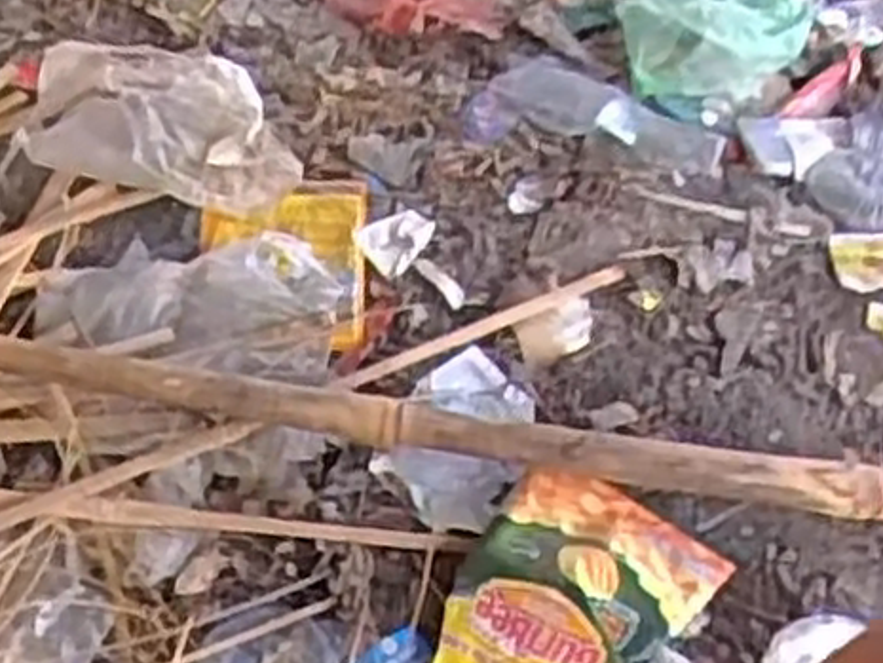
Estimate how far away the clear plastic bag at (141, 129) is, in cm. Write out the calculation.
Edges: (35, 98), (301, 167)
Physical size ≈ 22.6 cm
Apparent size = √((301 − 35)² + (167 − 98)²) = 275 px
Focal length ≈ 1360 px
Depth = focal length × physical size ÷ apparent size = 1360 × 22.6 ÷ 275 = 111.8 cm
